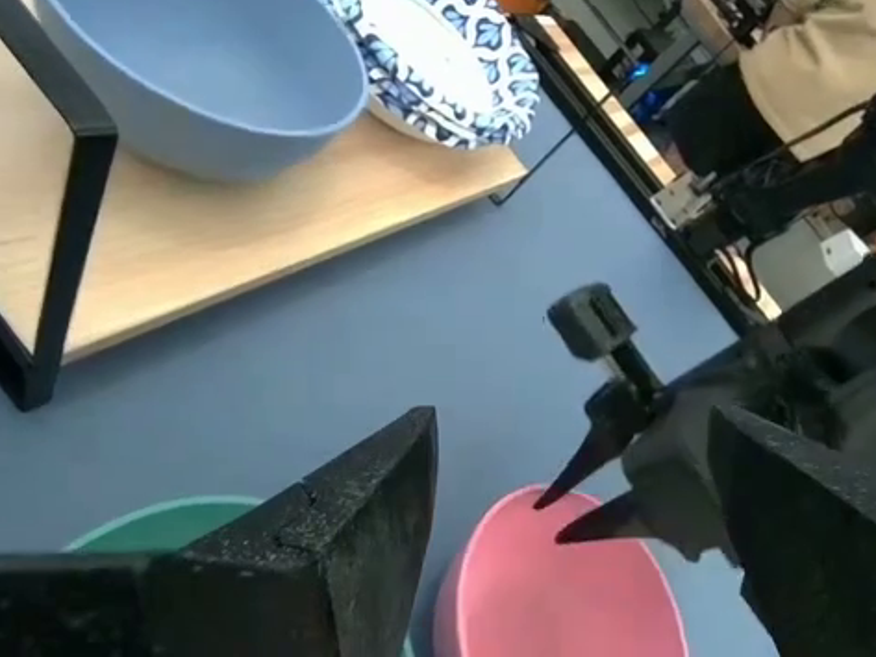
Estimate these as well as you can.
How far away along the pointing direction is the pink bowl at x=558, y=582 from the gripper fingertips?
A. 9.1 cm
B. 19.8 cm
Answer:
B
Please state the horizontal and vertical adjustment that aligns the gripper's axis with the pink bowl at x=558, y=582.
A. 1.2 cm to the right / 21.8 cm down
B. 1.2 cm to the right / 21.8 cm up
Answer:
A
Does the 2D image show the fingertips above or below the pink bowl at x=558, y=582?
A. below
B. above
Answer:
B
